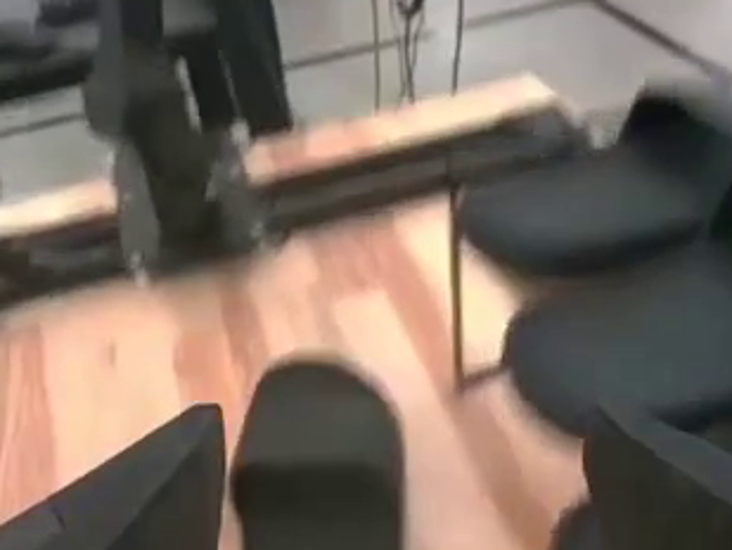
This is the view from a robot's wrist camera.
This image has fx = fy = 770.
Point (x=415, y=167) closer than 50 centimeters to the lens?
Nope
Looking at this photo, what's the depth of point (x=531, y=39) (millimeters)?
About 2988 millimeters
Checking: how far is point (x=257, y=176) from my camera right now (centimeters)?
About 78.1 centimeters
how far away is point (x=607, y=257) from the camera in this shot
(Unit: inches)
About 14.1 inches
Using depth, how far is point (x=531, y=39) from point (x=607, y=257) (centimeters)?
About 282.4 centimeters
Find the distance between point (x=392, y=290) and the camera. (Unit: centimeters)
About 64.0 centimeters
